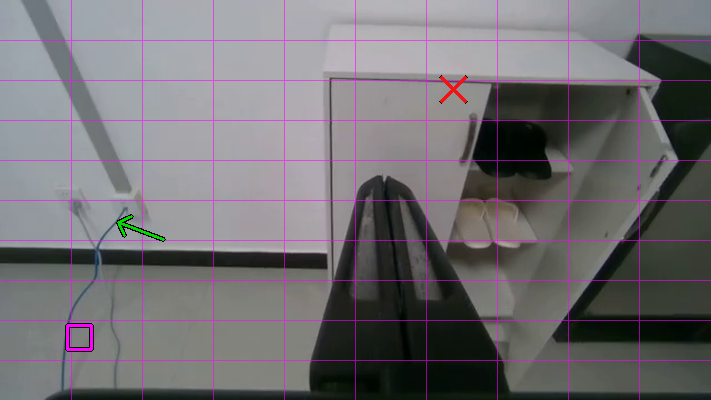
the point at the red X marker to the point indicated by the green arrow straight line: 97.9 cm
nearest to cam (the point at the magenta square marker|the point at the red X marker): the point at the red X marker
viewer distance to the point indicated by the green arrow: 102.8 cm
